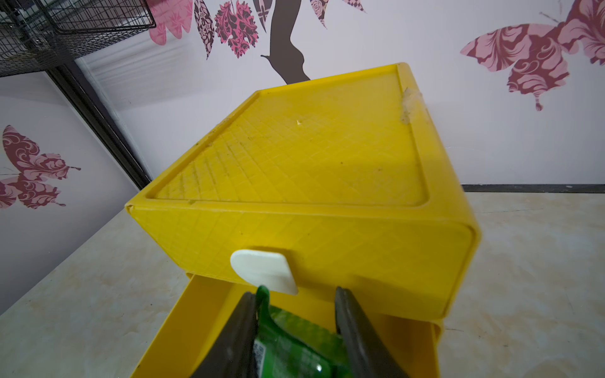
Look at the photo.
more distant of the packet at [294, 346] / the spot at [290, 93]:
The spot at [290, 93]
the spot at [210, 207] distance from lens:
11.5 cm
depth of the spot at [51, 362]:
30.8 cm
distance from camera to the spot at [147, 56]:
47.1 cm
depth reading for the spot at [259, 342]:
8.0 cm
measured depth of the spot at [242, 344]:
7.0 cm
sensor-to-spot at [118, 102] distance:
58.1 cm
